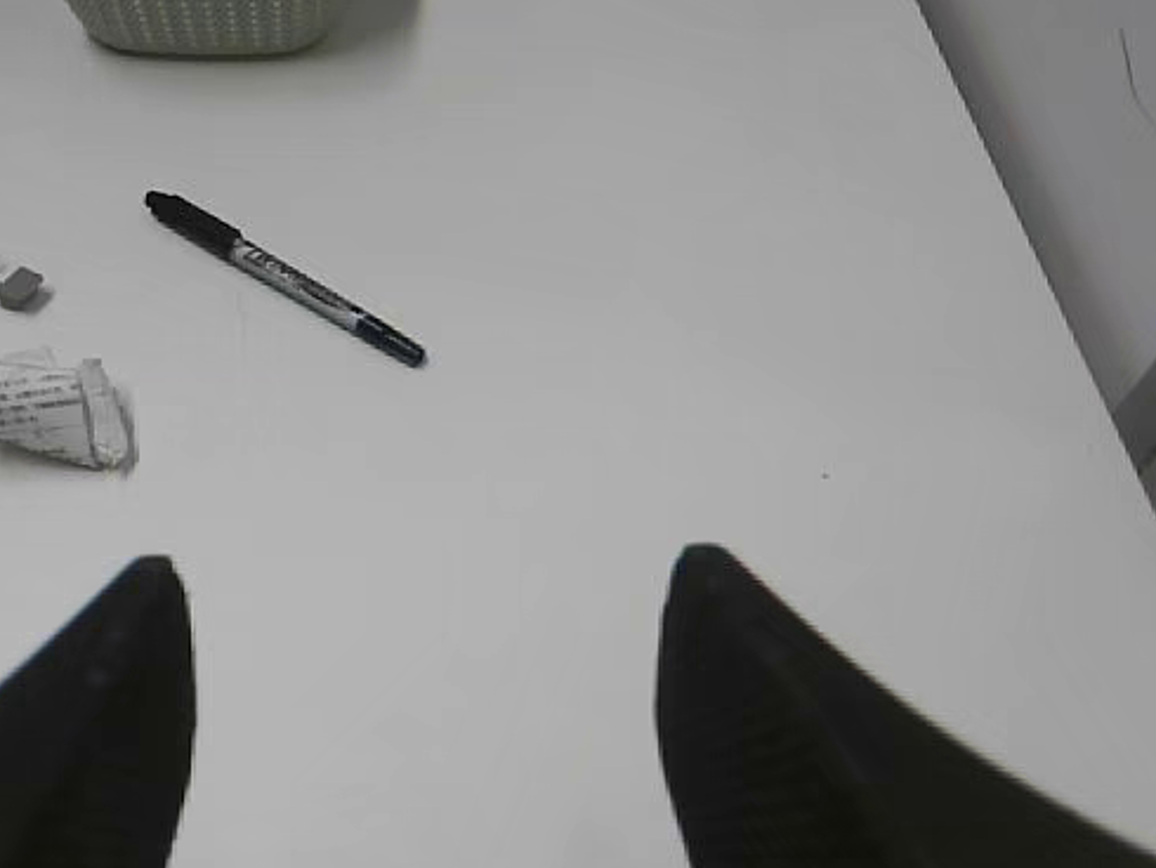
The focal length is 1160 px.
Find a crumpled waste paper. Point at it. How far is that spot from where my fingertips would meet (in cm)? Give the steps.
Where the fingertips would meet: pixel (435, 642), depth ~ 12.1 cm
Crumpled waste paper: pixel (29, 404), depth ~ 38.5 cm
Ahead = object depth - fingertip depth = 38.5 - 12.1 = 26.4 cm
Right of the fingertips ~ -13.7 cm
Down from the fingertips ~ -2.4 cm
Total distance = sqrt(ahead**2 + right**2 + down**2) = sqrt(26.4**2 + (-13.7)**2 + (-2.4)**2) = 29.8 cm
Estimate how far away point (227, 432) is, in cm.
41.5
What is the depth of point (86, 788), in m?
0.09
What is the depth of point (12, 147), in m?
0.50
